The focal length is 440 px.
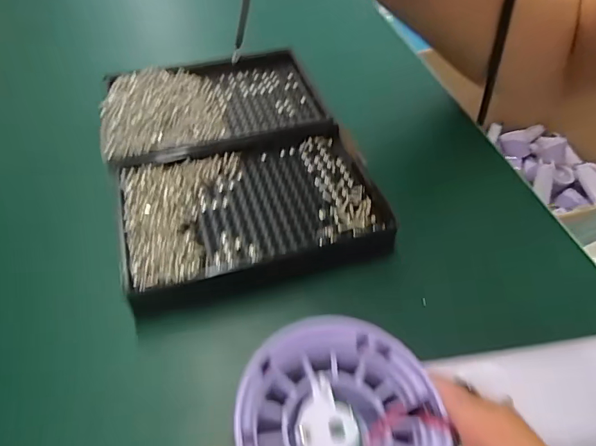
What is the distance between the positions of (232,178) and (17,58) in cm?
57.6

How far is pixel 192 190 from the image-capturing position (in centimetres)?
24.7

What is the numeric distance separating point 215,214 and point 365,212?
0.264ft

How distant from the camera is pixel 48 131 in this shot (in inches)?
27.80

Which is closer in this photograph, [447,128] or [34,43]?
[447,128]

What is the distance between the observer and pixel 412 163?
332 mm

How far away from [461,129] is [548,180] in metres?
0.868

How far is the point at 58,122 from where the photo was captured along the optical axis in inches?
27.85

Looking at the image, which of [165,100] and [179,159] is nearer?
[179,159]

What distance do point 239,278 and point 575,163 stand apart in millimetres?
1114

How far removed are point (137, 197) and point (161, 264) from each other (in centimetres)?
4.5

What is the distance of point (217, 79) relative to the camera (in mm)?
318

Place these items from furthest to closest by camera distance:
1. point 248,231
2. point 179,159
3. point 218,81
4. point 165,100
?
point 218,81, point 165,100, point 179,159, point 248,231

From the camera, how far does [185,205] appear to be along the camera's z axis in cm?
24.0

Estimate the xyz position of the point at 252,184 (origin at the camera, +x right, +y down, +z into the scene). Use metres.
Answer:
(-0.026, -0.022, 0.253)

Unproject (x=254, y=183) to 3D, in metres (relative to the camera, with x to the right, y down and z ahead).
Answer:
(-0.025, -0.023, 0.253)

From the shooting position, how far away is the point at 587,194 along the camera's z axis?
1052 millimetres

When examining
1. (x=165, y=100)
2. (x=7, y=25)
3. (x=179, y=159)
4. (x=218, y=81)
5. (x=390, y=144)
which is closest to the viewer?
(x=179, y=159)

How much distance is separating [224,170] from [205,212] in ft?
0.107

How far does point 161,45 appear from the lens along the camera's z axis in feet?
2.853

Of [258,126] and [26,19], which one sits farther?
[26,19]

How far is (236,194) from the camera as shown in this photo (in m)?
0.246

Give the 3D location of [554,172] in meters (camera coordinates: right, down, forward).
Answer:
(0.600, -0.119, 1.041)
